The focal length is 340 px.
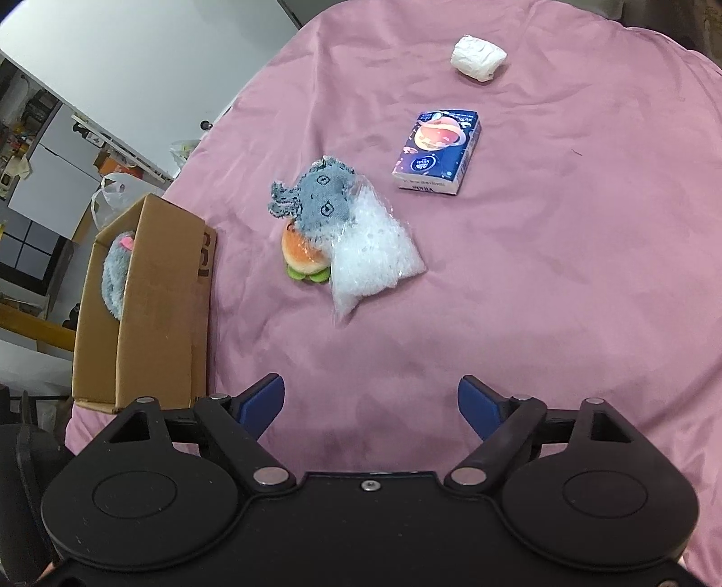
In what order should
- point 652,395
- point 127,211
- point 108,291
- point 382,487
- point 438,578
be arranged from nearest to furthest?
point 438,578 → point 382,487 → point 652,395 → point 127,211 → point 108,291

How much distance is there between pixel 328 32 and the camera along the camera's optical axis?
36.6cm

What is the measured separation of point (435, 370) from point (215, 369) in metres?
0.202

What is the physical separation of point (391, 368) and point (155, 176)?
162.6 centimetres

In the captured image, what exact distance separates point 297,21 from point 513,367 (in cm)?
170.0

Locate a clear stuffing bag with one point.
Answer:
(370, 258)

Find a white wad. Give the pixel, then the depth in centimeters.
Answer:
(479, 59), 23.7 centimeters

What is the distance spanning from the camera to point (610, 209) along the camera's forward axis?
0.174 m

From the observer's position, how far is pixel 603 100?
0.193 m

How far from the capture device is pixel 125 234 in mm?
289

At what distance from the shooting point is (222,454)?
0.208 feet

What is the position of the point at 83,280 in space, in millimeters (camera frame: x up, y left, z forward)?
(112, 1833, 1561)

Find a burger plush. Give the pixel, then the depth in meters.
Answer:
(303, 260), 0.240 meters

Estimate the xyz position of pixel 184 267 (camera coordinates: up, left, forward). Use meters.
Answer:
(0.028, 0.172, 0.276)

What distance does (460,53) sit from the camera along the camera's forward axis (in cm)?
24.2

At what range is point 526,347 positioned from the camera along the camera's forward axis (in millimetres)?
175

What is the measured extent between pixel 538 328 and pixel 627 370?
0.061 metres

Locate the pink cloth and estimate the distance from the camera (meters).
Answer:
(564, 294), 0.174 meters

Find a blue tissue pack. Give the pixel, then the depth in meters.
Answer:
(438, 151), 0.225 meters

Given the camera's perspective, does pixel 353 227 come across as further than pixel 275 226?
No

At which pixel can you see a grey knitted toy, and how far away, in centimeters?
(316, 199), 23.1 centimeters

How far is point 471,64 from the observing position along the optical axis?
242mm
